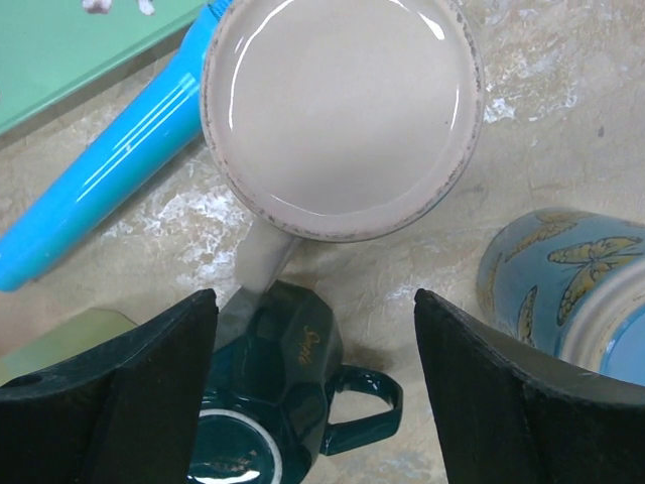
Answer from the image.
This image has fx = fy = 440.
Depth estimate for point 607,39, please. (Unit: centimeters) Roughly 22.8 cm.
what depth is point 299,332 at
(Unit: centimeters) Roughly 21.2 cm.
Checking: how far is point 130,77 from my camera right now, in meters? Roughly 0.252 m.
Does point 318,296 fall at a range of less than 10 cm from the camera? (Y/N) N.
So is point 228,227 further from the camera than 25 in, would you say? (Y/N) N.
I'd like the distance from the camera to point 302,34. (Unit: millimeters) Roughly 112 mm.
